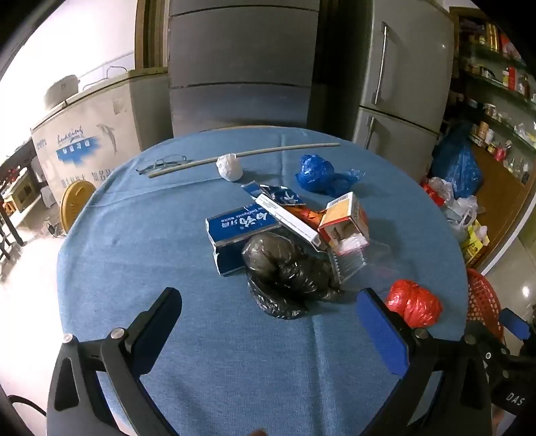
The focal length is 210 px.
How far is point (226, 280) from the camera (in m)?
0.238
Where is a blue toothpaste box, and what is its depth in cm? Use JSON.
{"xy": [235, 228], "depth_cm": 24.7}
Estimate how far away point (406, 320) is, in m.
0.176
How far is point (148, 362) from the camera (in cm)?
6.2
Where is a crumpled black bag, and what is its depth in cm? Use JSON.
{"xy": [285, 272], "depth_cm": 20.7}
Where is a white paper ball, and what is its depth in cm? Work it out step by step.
Location: (229, 168)
Opposite edges: (218, 171), (240, 164)
Size in the image = sqrt((240 - 218)^2 + (171 - 164)^2) = 23 px
Actual size: about 4.4 cm
Depth = focal length * actual size / size in the image = 210 * 4.4 / 23 = 40.2 cm
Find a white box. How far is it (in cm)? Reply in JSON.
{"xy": [288, 218], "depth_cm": 26.1}
